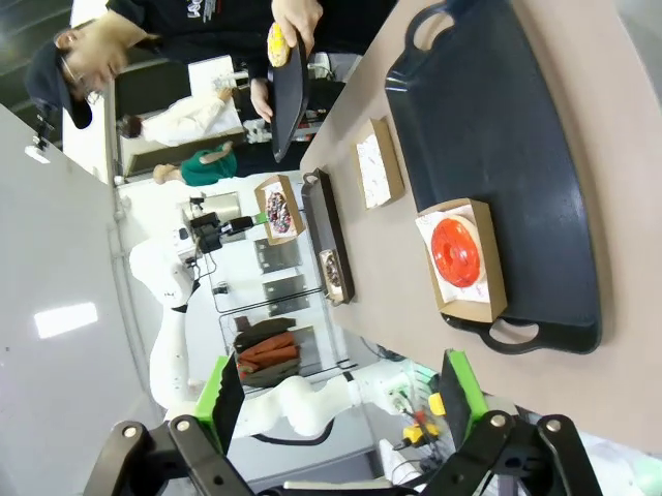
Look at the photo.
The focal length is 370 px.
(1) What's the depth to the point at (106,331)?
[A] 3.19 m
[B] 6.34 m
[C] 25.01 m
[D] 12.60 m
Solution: [A] 3.19 m
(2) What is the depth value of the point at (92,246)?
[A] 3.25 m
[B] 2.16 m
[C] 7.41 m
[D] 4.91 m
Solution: [A] 3.25 m
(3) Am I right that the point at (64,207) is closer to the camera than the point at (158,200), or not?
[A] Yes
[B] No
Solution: [A] Yes
